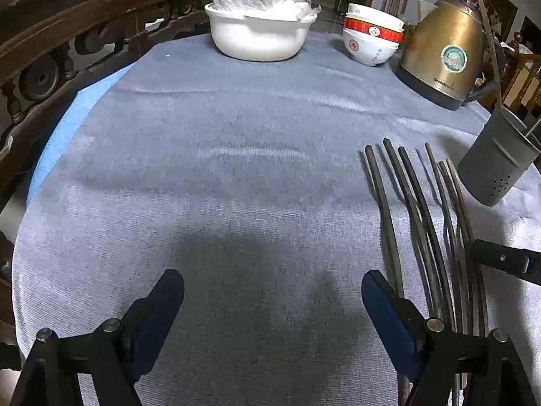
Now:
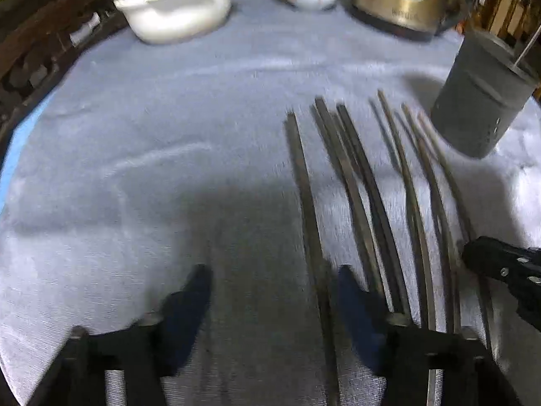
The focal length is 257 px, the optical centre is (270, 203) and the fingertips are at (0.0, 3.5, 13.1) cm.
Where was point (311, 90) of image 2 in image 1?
[374, 132]
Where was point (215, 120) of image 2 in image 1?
[304, 137]
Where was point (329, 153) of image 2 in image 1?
[394, 181]
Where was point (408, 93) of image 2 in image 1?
[442, 150]
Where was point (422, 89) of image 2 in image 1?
[452, 148]
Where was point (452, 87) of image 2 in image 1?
[479, 147]
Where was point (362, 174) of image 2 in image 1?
[418, 200]
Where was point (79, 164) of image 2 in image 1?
[166, 140]
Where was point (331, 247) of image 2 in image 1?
[398, 245]
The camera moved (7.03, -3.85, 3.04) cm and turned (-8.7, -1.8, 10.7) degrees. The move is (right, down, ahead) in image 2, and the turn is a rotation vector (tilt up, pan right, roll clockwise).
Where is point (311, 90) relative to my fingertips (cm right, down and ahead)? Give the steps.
Same point in image 1: (374, 132)
Lens distortion: too large to triangulate
Depth by eye ≈ 21.7 cm
Right of the camera ≈ 3.8 cm
Down from the camera ≈ -10.4 cm
Offset = (right, down, depth) − fingertips = (3.8, -10.4, 21.7) − (0.0, 3.5, 13.1) = (3.8, -13.9, 8.6) cm
Would closing now pinch that exact spot? no
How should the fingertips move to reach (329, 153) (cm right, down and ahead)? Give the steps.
Same point in image 1: (394, 181)
Lens distortion: too large to triangulate
Depth by eye ≈ 18.0 cm
Right of the camera ≈ 4.3 cm
Down from the camera ≈ -3.6 cm
Offset = (right, down, depth) − fingertips = (4.3, -3.6, 18.0) − (0.0, 3.5, 13.1) = (4.3, -7.1, 4.9) cm
Would closing now pinch that exact spot? no
